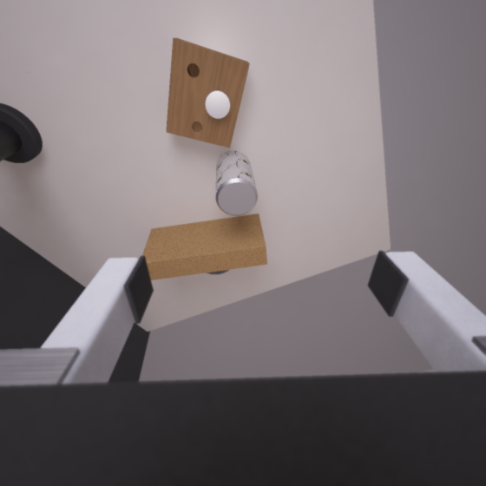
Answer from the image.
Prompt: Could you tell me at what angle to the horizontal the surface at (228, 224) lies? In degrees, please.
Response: about 90°

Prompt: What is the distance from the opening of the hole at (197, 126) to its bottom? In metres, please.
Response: about 0.007 m

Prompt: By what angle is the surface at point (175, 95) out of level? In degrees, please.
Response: about 0°

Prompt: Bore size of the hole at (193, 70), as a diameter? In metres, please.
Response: about 0.017 m

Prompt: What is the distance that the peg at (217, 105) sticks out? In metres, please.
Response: about 0.009 m

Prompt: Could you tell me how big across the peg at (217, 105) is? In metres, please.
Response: about 0.036 m

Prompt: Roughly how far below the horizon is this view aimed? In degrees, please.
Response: about 50°

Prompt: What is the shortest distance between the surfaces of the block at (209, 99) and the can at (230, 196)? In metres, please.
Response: about 0.016 m

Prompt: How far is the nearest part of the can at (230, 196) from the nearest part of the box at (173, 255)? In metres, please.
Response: about 0.080 m

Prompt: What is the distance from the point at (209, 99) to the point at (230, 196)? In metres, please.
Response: about 0.143 m

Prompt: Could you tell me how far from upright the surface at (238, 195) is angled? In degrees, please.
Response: about 90°

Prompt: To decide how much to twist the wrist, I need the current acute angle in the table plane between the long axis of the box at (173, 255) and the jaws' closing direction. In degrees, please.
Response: about 7°

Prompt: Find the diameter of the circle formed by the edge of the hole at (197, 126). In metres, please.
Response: about 0.016 m

